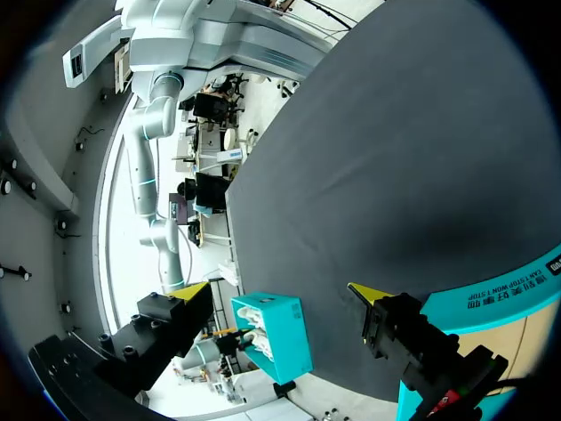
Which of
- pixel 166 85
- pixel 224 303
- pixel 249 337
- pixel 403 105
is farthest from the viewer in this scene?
pixel 224 303

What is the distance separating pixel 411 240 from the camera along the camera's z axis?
277mm

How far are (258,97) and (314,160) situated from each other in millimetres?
2744

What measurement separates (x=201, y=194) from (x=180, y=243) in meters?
1.285

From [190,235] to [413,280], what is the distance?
3066mm

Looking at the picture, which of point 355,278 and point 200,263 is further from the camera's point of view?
point 200,263

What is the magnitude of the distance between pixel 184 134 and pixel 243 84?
1652mm

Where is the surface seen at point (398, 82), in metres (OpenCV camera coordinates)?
(0.241, -0.264, 0.259)

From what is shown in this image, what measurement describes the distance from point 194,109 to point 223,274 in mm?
2792

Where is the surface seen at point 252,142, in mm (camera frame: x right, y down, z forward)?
(-416, -1028, 2709)

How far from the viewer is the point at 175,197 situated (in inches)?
118.16

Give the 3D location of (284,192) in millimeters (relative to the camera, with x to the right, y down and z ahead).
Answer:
(15, -59, 625)

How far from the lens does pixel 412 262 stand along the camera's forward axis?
0.272 m

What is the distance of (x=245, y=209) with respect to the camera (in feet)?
3.079

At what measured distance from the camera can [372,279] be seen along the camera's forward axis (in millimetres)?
345

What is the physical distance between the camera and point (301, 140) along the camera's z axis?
53.9 cm

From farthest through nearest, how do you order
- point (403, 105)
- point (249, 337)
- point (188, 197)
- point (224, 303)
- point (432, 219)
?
point (224, 303)
point (188, 197)
point (249, 337)
point (403, 105)
point (432, 219)

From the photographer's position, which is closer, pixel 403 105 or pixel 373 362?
pixel 403 105

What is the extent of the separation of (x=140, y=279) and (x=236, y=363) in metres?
2.288

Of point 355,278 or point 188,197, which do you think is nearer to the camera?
point 355,278

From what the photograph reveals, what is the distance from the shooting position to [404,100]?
26.0cm

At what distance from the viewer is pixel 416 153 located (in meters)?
0.260

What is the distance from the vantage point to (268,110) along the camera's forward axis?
92.42 inches
